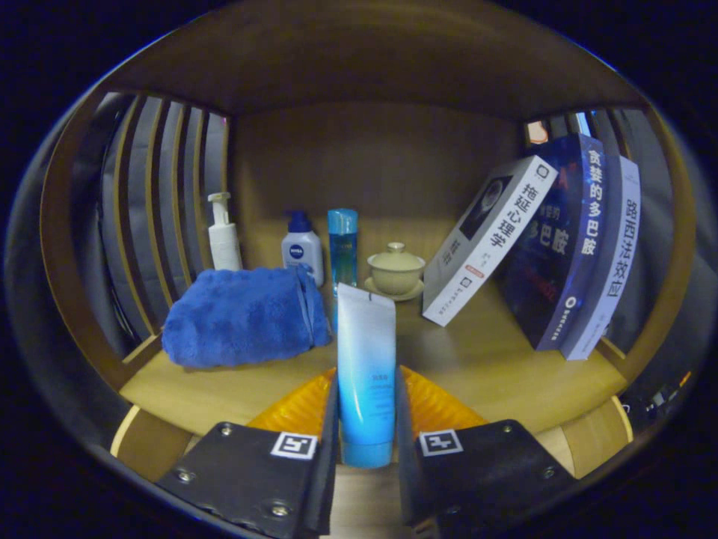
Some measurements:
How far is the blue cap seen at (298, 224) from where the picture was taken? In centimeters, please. 35.2 centimeters from the camera.
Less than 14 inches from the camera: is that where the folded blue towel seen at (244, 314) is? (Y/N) Y
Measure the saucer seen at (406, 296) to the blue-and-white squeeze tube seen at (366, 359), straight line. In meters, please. My estimate is 0.223 meters.
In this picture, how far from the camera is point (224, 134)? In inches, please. About 12.6 inches.
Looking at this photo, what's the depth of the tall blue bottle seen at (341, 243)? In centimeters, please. Roughly 33.0 centimeters.
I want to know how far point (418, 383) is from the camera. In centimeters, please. Maybe 11.3 centimeters.
